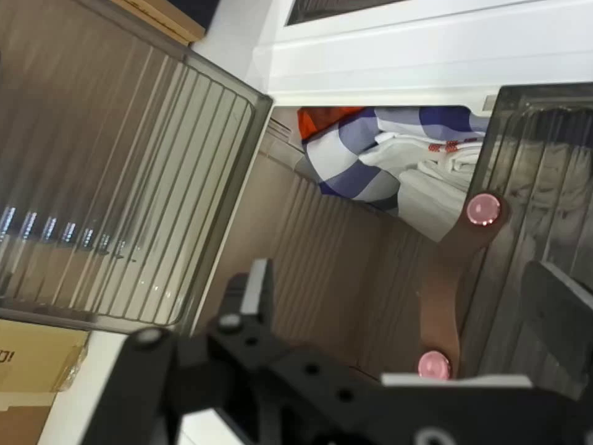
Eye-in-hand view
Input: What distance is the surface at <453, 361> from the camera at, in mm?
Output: 196
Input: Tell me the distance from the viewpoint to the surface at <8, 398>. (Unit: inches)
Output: 39.1
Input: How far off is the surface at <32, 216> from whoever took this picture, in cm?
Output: 28.7
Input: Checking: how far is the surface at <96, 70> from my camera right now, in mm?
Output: 295
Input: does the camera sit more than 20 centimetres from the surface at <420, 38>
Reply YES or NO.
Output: YES
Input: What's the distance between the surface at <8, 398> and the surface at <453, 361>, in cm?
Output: 109.8
